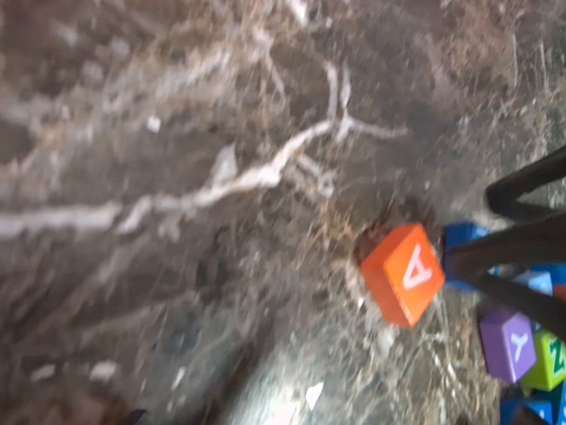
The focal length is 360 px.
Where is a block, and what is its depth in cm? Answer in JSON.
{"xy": [400, 271], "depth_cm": 14.6}
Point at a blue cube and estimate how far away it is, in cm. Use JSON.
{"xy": [565, 398], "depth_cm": 22.2}
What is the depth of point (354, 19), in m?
0.17
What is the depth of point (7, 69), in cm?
9.0
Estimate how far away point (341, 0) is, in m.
0.17
